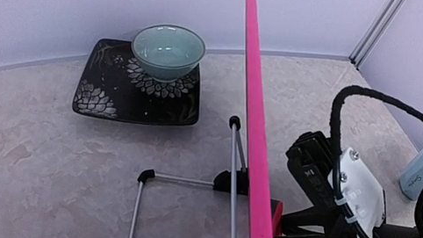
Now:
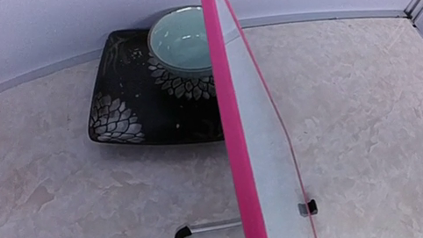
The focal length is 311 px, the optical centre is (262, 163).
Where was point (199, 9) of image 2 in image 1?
[176, 29]
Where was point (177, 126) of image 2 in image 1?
[145, 113]
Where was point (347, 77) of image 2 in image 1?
[292, 98]
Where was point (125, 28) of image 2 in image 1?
[112, 38]
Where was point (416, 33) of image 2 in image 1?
[357, 74]
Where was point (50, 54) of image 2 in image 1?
[46, 49]
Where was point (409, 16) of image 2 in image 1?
[353, 61]
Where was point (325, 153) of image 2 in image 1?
[268, 150]
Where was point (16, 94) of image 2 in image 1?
[11, 74]
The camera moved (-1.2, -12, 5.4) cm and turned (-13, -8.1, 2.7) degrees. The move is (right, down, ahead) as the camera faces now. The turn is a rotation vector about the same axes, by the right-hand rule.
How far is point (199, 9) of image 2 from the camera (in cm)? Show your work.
Match in image 1: (176, 29)
Lens distortion: too large to triangulate
Depth ≈ 38.9 cm
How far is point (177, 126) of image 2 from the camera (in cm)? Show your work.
Match in image 1: (145, 113)
Lens distortion: too large to triangulate
Depth ≈ 37.8 cm
